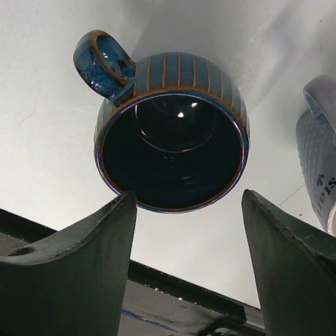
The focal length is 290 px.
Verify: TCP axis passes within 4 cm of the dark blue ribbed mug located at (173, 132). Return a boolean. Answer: True
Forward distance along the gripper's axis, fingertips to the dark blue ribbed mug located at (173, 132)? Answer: 6.0 cm.
